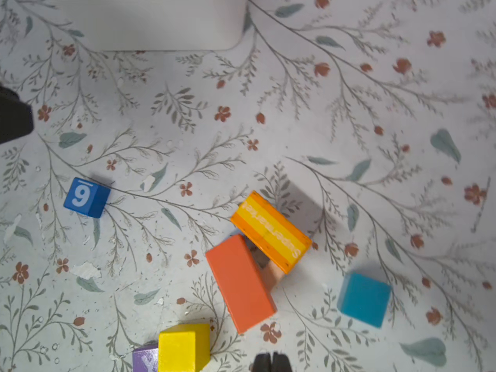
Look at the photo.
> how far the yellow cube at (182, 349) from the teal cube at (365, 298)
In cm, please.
13.9 cm
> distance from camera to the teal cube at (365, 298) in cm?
18.6 cm
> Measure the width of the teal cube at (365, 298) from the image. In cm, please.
3.3 cm
